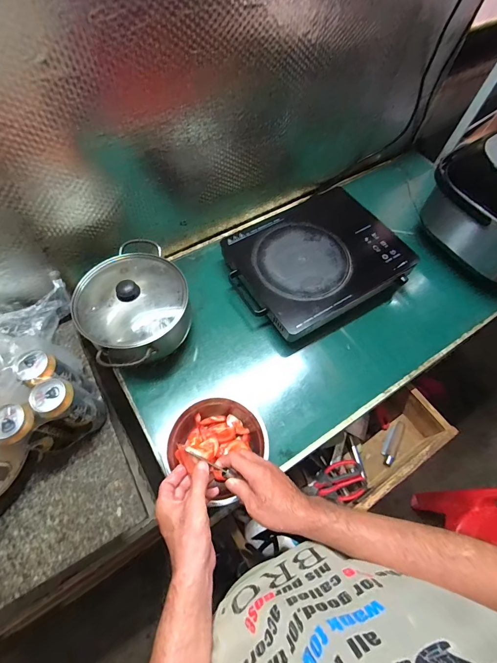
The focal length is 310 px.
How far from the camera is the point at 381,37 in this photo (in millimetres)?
750

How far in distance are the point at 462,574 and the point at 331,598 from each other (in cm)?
14.4

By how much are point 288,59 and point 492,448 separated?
1820 mm

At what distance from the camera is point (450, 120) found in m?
1.107

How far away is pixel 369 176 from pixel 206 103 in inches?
28.08

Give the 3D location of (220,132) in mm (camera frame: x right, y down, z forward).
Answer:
(-60, -425, 670)

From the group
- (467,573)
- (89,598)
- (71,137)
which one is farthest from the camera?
(89,598)

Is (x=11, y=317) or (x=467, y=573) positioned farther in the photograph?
(x=11, y=317)

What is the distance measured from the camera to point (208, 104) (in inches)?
23.92

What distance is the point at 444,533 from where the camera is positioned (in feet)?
1.159

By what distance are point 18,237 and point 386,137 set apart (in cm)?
106.5

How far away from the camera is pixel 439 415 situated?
0.731m

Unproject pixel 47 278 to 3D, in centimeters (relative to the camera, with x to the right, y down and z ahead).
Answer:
(-45.2, -11.8, 70.3)

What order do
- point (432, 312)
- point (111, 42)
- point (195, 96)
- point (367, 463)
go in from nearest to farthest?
point (111, 42) < point (195, 96) < point (367, 463) < point (432, 312)

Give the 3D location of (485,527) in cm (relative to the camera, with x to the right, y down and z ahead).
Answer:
(85.5, 70.8, 113.4)

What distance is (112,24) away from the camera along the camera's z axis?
1.446 ft

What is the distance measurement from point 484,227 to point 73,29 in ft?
2.872

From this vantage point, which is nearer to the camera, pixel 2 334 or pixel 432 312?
pixel 2 334

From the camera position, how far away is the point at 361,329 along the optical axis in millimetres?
775

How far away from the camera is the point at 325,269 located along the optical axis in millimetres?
749

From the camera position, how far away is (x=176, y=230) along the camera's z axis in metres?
0.809

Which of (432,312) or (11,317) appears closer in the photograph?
(11,317)

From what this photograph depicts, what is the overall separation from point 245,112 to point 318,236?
32.0 cm
